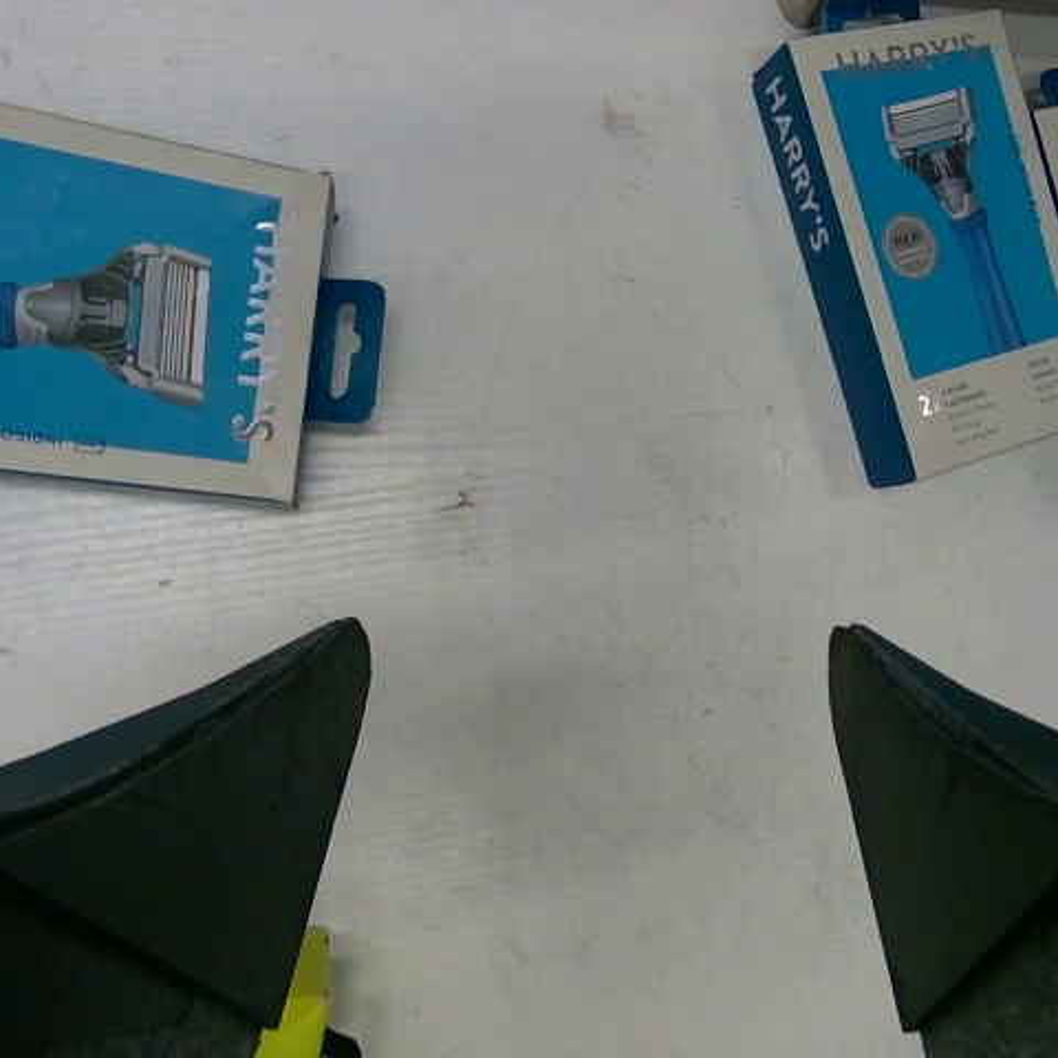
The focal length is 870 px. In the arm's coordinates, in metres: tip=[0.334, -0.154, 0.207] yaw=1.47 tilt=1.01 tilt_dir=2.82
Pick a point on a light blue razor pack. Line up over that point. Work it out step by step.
Light blue razor pack: at (895, 122)
Spot straight below the gripper: (456, 624)
Gap right in the picture ≈ 0.172 m
Gap up in the picture ≈ 0.212 m
Picture right, in the arm's axes = (cos(yaw), sin(yaw)) = (cos(1.47), sin(1.47)) = (0.101, 0.995)
Picture up, in the arm's axes = (-sin(yaw), cos(yaw)) = (-0.995, 0.101)
Move = gap right · picture right + gap up · picture up = 0.172 · (0.101, 0.995) + 0.212 · (-0.995, 0.101) = (-0.194, 0.193) m
New position = tip + move = (0.334, -0.154) + (-0.194, 0.193) = (0.140, 0.039) m
Distance to move = √((-0.194)² + 0.193²) = 0.274 m
Lined up already (within 0.02 m)? 0.274 ≥ 0.02, so no
